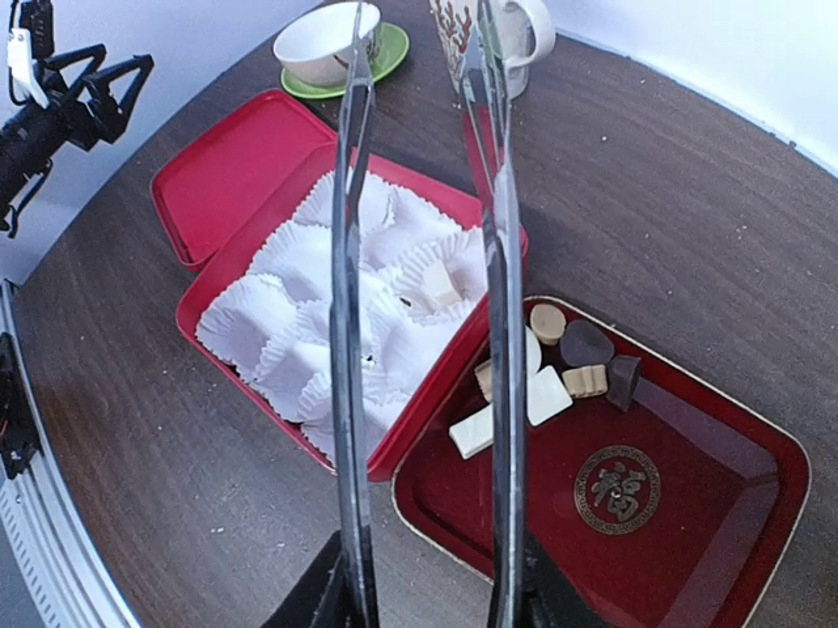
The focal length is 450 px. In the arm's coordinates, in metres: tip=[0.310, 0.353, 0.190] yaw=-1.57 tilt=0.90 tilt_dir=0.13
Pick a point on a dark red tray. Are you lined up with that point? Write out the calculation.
Dark red tray: at (707, 523)
Spot straight below the gripper: (479, 532)
Gap right in the image ≈ 0.145 m
Gap up in the image ≈ -0.014 m (as if seen from straight overhead; perspective puts the point's pixel above the landing spot)
Image right, in the arm's axes = (cos(yaw), sin(yaw)) = (cos(-1.57), sin(-1.57)) = (0.001, -1.000)
Image up, in the arm's axes = (-sin(yaw), cos(yaw)) = (1.000, 0.001)
Move = gap right × image right + gap up × image up = 0.145 × (0.001, -1.000) + (-0.014) × (1.000, 0.001) = (-0.014, -0.145) m
New position = tip + move = (0.310, 0.353) + (-0.014, -0.145) = (0.296, 0.208) m
Distance to move = √((-0.014)² + (-0.145)²) = 0.146 m
Lined up (within 0.02 m)? 0.146 ≥ 0.02, so no
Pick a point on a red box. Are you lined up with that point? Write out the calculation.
Red box: at (432, 393)
Spot straight below the gripper: (479, 532)
Gap right in the image ≈ -0.020 m
Gap up in the image ≈ 0.078 m
Image right, in the arm's axes = (cos(yaw), sin(yaw)) = (cos(-1.57), sin(-1.57)) = (0.001, -1.000)
Image up, in the arm's axes = (-sin(yaw), cos(yaw)) = (1.000, 0.001)
Move = gap right × image right + gap up × image up = -0.020 × (0.001, -1.000) + 0.078 × (1.000, 0.001) = (0.078, 0.020) m
New position = tip + move = (0.310, 0.353) + (0.078, 0.020) = (0.388, 0.373) m
Distance to move = √(0.078² + 0.020²) = 0.081 m
Lined up (within 0.02 m)? 0.081 ≥ 0.02, so no
